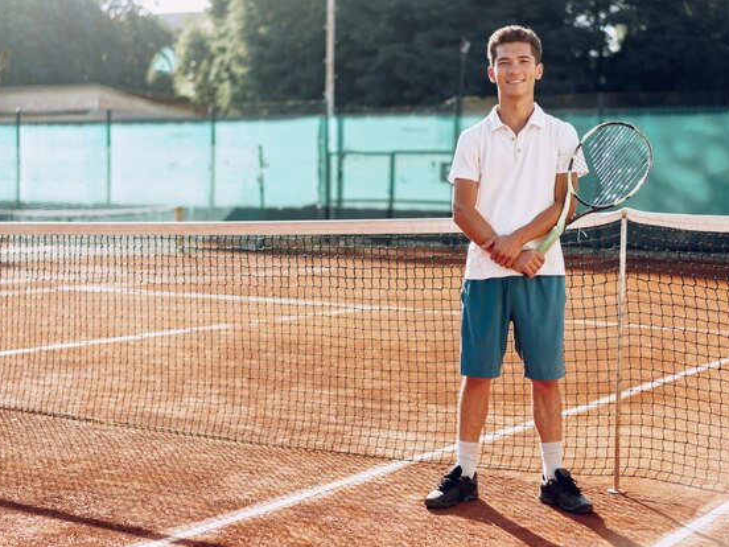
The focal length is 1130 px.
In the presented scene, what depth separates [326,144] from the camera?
23027mm

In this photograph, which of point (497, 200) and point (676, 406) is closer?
point (497, 200)

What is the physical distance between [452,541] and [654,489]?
49.4 inches

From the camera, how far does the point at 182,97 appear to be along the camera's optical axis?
4430 cm

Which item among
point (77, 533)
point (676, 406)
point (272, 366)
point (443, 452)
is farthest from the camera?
point (272, 366)

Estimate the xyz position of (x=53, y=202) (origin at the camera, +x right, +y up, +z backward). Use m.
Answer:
(-6.80, 1.55, -24.79)

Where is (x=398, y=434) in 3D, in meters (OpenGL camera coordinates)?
(0.19, -0.90, -6.32)

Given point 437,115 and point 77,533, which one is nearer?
point 77,533

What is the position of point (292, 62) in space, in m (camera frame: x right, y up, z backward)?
(-2.34, 6.86, -36.84)

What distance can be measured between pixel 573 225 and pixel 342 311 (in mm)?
6588

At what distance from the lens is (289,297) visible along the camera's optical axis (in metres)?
12.9

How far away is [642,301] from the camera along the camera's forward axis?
12.6m

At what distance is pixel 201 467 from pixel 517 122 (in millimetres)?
2267

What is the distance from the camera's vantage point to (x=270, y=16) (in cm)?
3748

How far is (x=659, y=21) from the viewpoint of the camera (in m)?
34.0

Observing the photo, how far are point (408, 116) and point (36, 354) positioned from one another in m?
14.2

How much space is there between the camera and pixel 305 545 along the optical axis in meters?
4.32

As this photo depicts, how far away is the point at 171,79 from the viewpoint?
63.5 metres

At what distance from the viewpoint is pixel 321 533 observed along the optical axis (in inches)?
176

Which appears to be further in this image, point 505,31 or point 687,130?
point 687,130

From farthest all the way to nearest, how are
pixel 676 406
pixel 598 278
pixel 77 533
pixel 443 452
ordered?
pixel 598 278 > pixel 676 406 > pixel 443 452 > pixel 77 533

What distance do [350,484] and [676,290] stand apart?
995cm

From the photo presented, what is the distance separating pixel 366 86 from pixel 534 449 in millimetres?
28826
